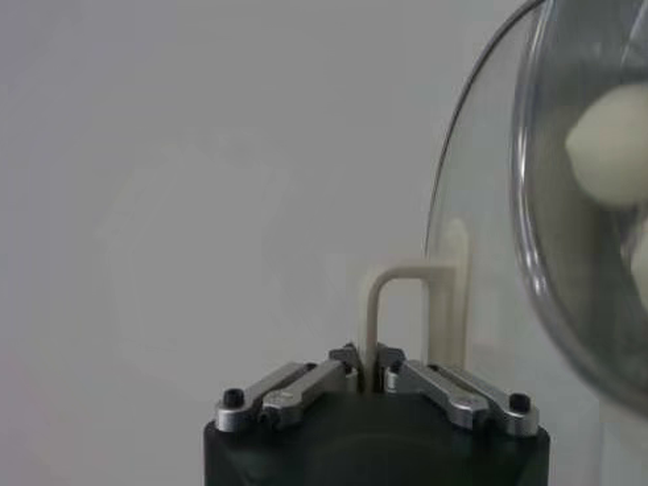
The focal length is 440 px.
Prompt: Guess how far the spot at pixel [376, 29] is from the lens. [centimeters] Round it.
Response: Close to 47 cm.

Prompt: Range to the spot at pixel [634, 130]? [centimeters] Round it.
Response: Depth: 26 cm.

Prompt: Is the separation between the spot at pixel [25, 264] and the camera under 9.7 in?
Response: no

